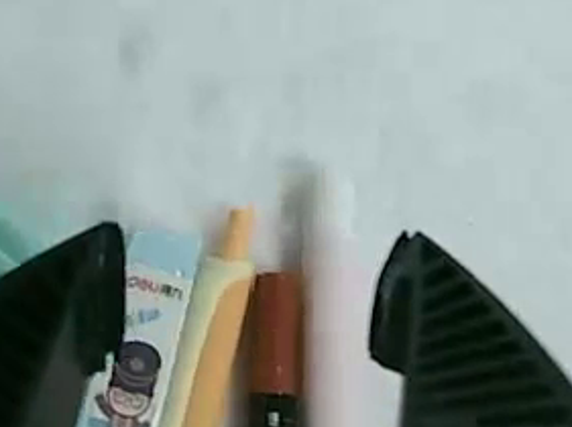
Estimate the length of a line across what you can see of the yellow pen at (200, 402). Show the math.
Actual span ~ 1.2 cm
Edges: (166, 395), (222, 408)
Apparent span = sqrt((222 - 166)**2 + (408 - 395)**2) = 57 px
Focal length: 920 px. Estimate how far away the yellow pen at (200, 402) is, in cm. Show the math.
Distance = focal length * actual span / apparent span = 920 * 1.2 / 57 = 19.4 cm
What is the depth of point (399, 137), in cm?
22.7
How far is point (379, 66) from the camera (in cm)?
23.2
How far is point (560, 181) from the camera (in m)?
0.228
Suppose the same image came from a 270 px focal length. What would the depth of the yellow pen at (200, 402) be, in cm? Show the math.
Distance = focal length * actual span / apparent span = 270 * 1.2 / 57 = 5.7 cm
